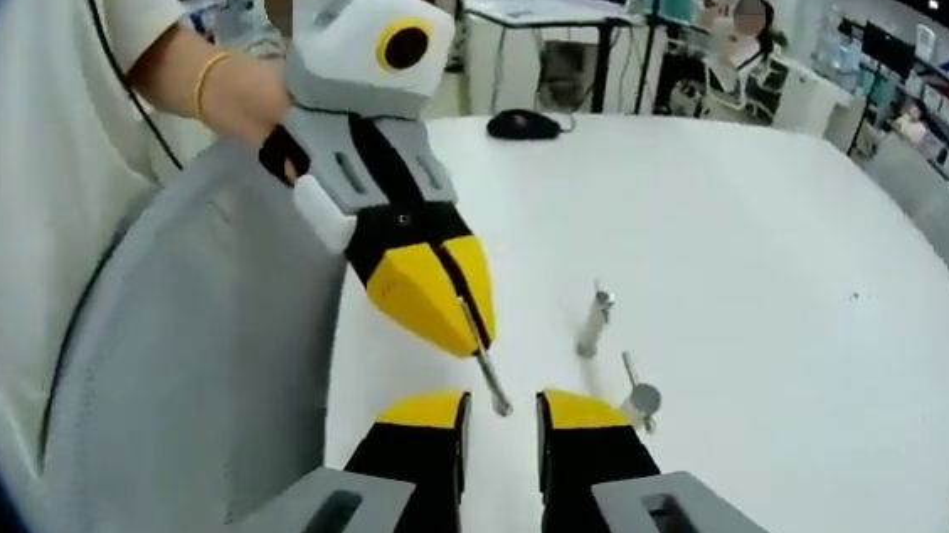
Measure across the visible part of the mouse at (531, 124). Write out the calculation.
Real span ≈ 10.9 cm
Edges: (487, 124), (559, 124)
Span in pixels = 559 - 487 = 72 px
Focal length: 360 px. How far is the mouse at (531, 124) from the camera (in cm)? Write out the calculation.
Depth = focal length × real span / span in pixels = 360 × 10.9 / 72 = 54.5 cm
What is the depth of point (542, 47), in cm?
194.4
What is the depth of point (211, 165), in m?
0.22
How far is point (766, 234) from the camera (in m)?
0.36
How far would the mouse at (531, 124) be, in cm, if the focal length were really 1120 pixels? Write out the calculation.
Depth = focal length × real span / span in pixels = 1120 × 10.9 / 72 = 169.6 cm
